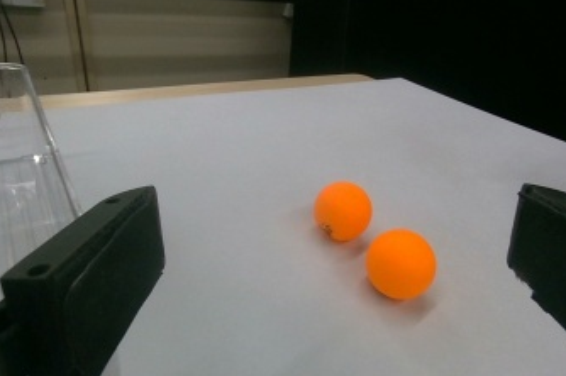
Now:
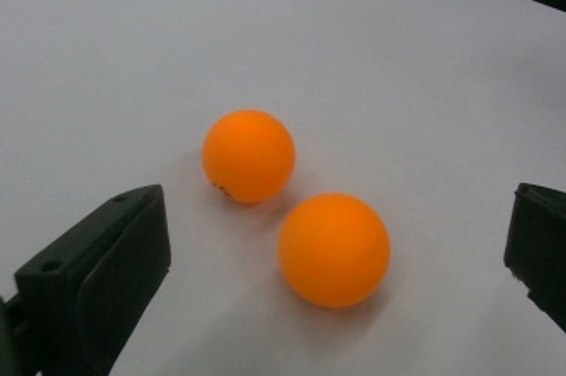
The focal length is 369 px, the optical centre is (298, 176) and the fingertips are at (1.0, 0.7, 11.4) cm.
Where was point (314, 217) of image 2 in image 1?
[392, 238]
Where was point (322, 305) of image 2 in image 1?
[392, 297]
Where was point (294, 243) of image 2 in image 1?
[376, 257]
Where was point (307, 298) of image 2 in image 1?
[383, 292]
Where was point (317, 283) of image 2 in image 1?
[393, 277]
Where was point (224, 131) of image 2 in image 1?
[330, 191]
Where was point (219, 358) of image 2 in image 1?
[327, 323]
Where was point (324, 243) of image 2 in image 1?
[398, 252]
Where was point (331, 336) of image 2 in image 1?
[397, 321]
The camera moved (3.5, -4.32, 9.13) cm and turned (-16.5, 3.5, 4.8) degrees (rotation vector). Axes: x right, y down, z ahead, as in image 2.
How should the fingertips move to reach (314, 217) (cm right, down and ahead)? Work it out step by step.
In image 1: (392, 238)
Lens distortion: small
Corrected for the turn = (392, 238) rotated by (16.5, -3.5, -4.8) degrees = (368, 124)
Shift in y = 124 - 217 = -93 px
Pixels from centre = 124 - 176 = -52 px
Depth = (focal length × move down - pixels from centre × move ahead) / shift = (369 × (-4.32) - (-52) × 9.13) / (-93) = (-1594.08 - (-474.76)) / (-93) = -1119.32 / (-93) = 12.0 cm
Right of the camera = (x - centre x) × depth / focal length = (314 - 298) × 12.0 / 369 = 0.5 cm
Down from the camera = (y - centre y) × depth / focal length = (217 - 176) × 12.0 / 369 = 1.3 cm
From the fingertips = (right, down, depth) - fingertips = (0.5, 1.3, 12.0) - (1.0, 0.7, 11.4) = (-0.5, 0.6, 0.6) cm
Between the fingers? yes
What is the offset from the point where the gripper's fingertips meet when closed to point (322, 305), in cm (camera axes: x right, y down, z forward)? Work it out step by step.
In image 1: (392, 297)
Lens distortion: small
Corrected for the turn = (392, 297) rotated by (16.5, -3.5, -4.8) degrees = (369, 179)
Shift in y = 179 - 305 = -126 px
Pixels from centre = 179 - 176 = 3 px
Depth = (focal length × move down - pixels from centre × move ahead) / shift = (369 × (-4.32) - 3 × 9.13) / (-126) = (-1594.08 - 27.39) / (-126) = -1621.47 / (-126) = 12.9 cm
Right of the camera = (x - centre x) × depth / focal length = (322 - 298) × 12.9 / 369 = 0.8 cm
Down from the camera = (y - centre y) × depth / focal length = (305 - 176) × 12.9 / 369 = 4.5 cm
From the fingertips = (right, down, depth) - fingertips = (0.8, 4.5, 12.9) - (1.0, 0.7, 11.4) = (-0.2, 3.8, 1.5) cm
Between the fingers? no
